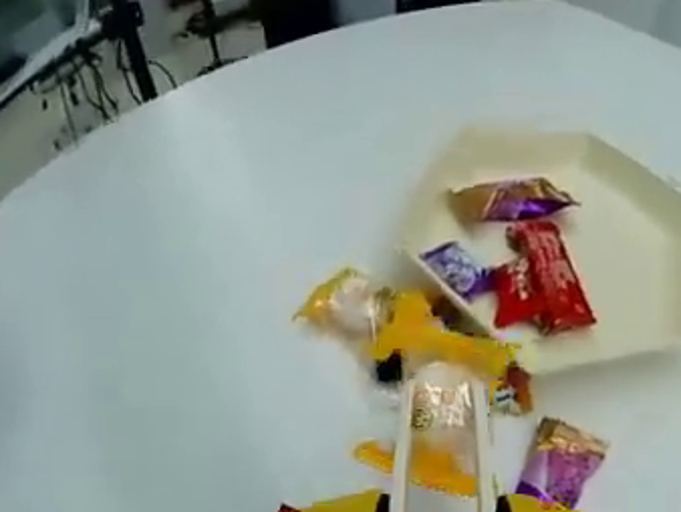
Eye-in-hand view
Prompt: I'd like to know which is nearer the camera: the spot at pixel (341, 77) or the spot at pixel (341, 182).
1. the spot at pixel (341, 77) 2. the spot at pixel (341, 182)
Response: 2. the spot at pixel (341, 182)

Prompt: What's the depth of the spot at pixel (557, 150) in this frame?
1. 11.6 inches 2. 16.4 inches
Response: 1. 11.6 inches

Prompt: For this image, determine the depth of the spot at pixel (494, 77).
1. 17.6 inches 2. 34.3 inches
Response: 1. 17.6 inches

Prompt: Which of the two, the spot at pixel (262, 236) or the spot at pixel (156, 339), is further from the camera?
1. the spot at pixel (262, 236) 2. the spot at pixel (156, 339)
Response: 1. the spot at pixel (262, 236)

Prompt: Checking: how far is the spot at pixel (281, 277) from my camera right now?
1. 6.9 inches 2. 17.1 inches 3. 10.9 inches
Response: 3. 10.9 inches

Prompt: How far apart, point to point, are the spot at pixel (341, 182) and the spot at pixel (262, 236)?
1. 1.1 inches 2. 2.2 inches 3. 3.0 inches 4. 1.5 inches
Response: 3. 3.0 inches

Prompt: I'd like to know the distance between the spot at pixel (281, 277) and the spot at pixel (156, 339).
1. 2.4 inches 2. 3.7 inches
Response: 2. 3.7 inches

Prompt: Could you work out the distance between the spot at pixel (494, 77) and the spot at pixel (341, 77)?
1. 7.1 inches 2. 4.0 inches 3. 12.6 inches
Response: 1. 7.1 inches

